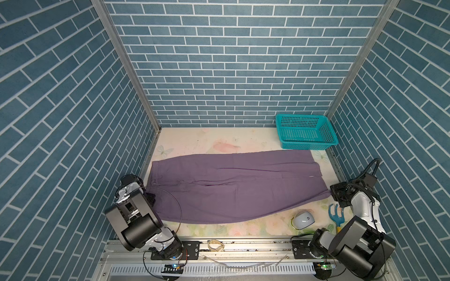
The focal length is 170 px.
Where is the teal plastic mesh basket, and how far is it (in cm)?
(294, 131), 121.7 cm
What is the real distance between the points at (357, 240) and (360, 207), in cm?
12.2
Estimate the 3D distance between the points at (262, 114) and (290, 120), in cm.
19.6
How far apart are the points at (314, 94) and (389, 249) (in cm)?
86.8
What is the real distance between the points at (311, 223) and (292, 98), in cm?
71.3
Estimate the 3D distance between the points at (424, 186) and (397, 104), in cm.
32.4
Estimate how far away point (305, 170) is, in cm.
101.1
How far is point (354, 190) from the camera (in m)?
0.61
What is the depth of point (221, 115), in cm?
119.1
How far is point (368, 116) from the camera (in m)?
0.85
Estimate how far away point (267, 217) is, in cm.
83.8
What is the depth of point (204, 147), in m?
1.12
